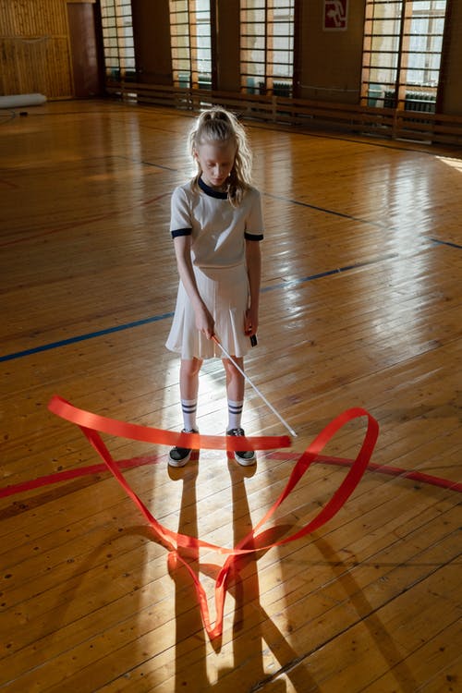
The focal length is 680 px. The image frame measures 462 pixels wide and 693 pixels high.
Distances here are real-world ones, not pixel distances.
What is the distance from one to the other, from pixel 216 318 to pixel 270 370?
3.77 feet

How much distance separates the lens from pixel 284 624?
6.62ft

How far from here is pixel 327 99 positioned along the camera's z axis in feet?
40.3

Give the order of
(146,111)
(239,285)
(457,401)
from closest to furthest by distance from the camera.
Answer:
(239,285) < (457,401) < (146,111)

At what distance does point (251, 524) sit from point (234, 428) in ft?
1.74

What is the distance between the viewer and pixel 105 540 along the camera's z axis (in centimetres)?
237

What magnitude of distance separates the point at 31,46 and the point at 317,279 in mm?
15230

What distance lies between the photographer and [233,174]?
91.7 inches

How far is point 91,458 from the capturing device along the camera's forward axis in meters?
2.83

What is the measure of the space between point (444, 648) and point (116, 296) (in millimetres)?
3334

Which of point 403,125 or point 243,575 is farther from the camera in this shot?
point 403,125

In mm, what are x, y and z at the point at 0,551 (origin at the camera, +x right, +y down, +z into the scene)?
(-785, 697, 2320)

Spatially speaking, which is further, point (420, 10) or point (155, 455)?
point (420, 10)

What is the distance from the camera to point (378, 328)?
411 cm

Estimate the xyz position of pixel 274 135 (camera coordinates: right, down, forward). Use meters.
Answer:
(0.76, -3.67, 11.84)

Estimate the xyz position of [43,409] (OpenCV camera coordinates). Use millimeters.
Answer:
(-886, 300, 3227)

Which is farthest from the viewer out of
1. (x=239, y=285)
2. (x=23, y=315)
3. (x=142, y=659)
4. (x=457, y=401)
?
(x=23, y=315)

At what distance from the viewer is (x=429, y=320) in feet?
13.8

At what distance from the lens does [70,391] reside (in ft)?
11.1

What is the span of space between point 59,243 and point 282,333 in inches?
107

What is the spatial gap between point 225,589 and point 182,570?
169 millimetres

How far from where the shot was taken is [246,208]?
7.72ft

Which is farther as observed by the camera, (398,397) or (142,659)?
(398,397)
